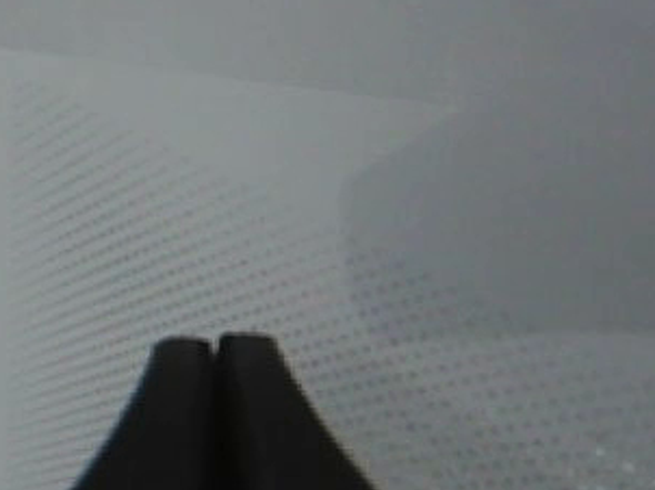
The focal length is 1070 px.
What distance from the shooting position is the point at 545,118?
0.340 ft

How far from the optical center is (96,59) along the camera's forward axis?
0.129 meters

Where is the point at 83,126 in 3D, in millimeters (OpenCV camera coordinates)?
(-31, -15, 135)

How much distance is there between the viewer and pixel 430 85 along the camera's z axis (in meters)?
0.108

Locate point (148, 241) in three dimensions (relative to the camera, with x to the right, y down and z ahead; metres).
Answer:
(-0.023, 0.000, 0.139)

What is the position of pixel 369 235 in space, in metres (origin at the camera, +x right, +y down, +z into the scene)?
(0.005, -0.001, 0.120)

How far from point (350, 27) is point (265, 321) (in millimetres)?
41

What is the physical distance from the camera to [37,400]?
0.167 m

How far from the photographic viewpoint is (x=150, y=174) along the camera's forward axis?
0.437 feet

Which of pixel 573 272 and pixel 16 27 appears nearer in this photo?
pixel 573 272

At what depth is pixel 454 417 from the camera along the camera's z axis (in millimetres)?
125

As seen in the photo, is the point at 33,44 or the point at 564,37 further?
the point at 33,44

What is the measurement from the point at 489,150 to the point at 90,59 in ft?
0.170

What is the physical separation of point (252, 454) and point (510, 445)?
0.040 metres

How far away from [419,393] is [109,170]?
0.156 feet

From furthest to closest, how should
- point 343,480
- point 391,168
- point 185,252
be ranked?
point 185,252, point 391,168, point 343,480

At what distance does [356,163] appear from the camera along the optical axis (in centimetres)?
11.7

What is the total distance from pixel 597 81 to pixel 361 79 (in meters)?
0.024

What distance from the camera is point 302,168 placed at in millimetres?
121

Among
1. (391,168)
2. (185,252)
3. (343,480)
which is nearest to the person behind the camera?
(343,480)

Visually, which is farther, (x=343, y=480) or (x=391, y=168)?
(x=391, y=168)

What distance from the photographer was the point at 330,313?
0.128m

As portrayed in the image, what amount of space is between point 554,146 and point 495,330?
23mm
